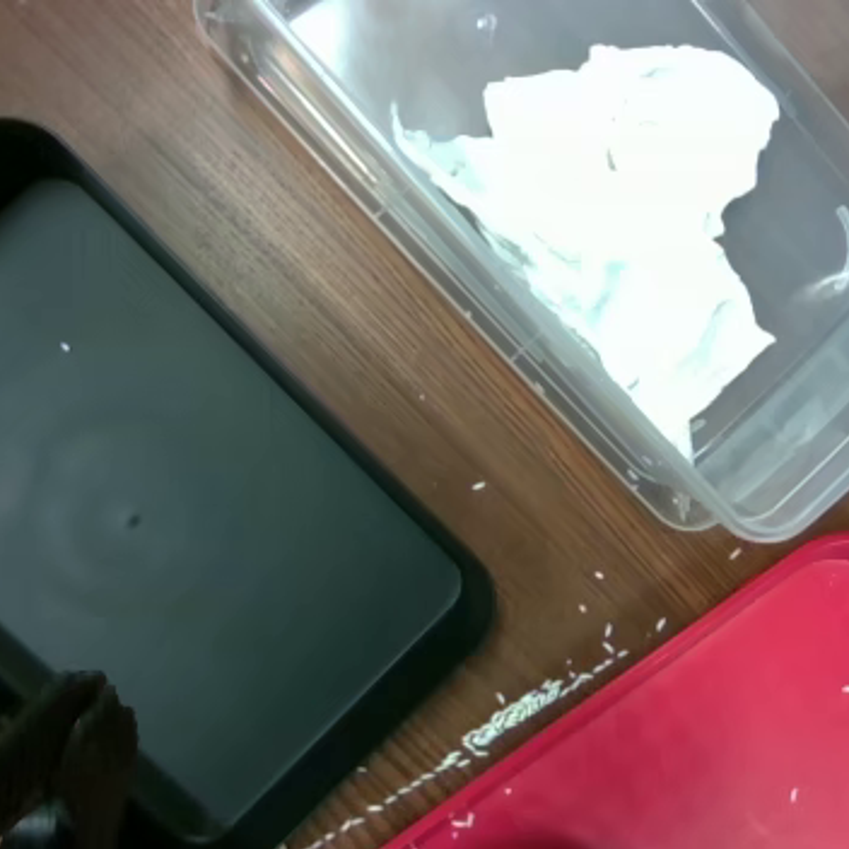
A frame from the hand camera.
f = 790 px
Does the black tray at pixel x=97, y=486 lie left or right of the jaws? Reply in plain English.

The lateral correction needed for the black tray at pixel x=97, y=486 is to the left.

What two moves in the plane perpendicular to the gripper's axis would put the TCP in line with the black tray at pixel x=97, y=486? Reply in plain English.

Aligning the claw with the black tray at pixel x=97, y=486 in gripper coordinates takes 168 millimetres left and 88 millimetres down.

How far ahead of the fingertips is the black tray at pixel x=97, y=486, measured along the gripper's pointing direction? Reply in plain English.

Along where the gripper points, the separation between its tips and the black tray at pixel x=97, y=486 is 209 millimetres.

